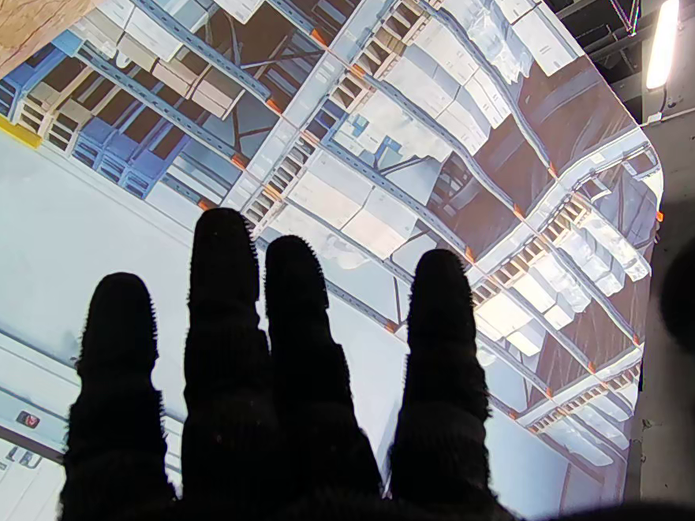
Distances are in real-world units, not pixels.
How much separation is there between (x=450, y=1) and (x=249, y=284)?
84.7 centimetres

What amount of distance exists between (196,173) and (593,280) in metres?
0.800

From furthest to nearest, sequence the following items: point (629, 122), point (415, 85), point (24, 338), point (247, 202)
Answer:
point (629, 122)
point (415, 85)
point (247, 202)
point (24, 338)

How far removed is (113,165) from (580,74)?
1.082m

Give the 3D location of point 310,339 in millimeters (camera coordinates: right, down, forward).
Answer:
(-10, 20, 110)

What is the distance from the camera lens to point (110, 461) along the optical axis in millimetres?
79

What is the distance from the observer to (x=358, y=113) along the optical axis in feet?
2.025

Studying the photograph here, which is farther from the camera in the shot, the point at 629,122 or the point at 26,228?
the point at 629,122

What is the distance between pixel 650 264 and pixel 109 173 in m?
1.151

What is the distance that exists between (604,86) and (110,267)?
1.182 meters

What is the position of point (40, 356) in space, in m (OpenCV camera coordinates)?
(-0.279, 0.088, 0.368)

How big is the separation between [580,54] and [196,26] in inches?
37.76

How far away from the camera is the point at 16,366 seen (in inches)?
14.10

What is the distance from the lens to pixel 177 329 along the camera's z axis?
1.427 ft

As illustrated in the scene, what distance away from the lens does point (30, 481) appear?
0.350 m

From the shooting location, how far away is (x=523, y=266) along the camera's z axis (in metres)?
0.776

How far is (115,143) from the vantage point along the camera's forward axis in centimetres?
43.1

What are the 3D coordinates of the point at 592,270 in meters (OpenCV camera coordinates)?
(0.490, 0.020, 0.910)

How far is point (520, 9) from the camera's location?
3.171ft

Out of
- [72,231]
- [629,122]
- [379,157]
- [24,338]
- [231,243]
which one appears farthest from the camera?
[629,122]

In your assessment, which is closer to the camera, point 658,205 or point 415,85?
point 415,85

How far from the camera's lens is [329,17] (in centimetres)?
62.1
